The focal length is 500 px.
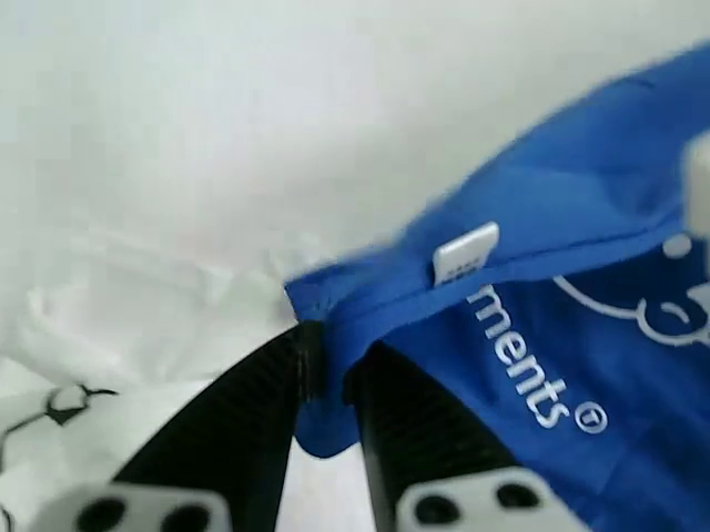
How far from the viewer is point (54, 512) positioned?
0.071 meters

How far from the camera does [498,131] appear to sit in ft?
0.783

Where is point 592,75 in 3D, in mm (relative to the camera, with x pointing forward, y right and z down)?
(230, 109, -87)

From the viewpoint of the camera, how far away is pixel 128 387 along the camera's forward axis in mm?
247

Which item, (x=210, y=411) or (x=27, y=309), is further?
(x=27, y=309)

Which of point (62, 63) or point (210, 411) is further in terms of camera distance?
point (62, 63)

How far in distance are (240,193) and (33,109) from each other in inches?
5.66

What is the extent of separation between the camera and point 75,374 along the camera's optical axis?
0.831ft

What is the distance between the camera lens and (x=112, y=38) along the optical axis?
0.940 ft

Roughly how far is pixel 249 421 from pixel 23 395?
0.227m

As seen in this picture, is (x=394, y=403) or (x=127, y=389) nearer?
(x=394, y=403)

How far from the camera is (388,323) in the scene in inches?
5.05

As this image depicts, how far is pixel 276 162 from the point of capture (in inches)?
10.34

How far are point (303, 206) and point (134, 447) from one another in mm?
138

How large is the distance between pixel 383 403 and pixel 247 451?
0.029m

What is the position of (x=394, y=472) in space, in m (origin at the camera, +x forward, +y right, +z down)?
(0.084, 0.007, 0.035)

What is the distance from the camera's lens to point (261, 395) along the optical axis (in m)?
0.104

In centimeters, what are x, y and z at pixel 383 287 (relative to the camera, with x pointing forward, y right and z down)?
(12.9, 0.7, 0.5)

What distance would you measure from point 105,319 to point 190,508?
0.216 meters

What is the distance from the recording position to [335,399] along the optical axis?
12.9 cm

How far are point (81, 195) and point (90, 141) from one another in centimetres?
3.2
